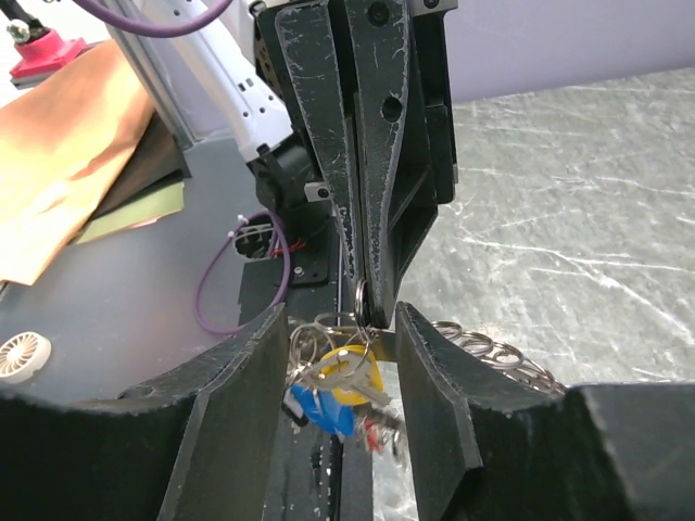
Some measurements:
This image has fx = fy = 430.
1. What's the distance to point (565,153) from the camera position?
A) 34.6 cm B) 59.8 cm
B) 59.8 cm
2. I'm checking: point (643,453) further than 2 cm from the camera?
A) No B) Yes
B) Yes
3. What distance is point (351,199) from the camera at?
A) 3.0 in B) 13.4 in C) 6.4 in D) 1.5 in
C) 6.4 in
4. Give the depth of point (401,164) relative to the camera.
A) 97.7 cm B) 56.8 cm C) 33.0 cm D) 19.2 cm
D) 19.2 cm
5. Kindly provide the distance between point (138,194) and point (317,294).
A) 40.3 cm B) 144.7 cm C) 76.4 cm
A) 40.3 cm
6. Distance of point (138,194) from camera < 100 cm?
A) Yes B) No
A) Yes
